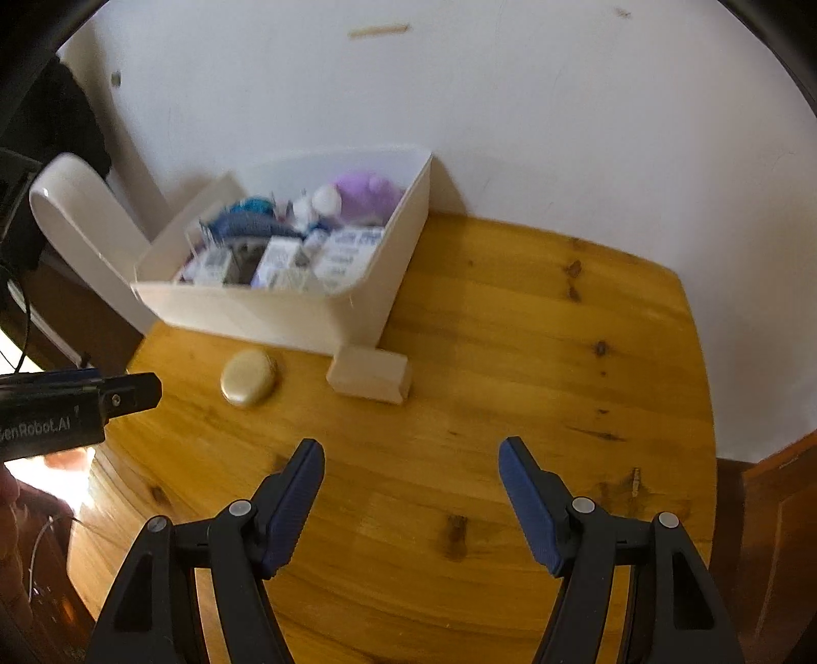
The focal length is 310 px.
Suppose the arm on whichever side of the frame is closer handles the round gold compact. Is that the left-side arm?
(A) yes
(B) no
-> (A)
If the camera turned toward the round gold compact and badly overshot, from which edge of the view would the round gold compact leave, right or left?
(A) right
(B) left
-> (A)
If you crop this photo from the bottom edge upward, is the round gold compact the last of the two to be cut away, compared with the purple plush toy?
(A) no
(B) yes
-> (A)
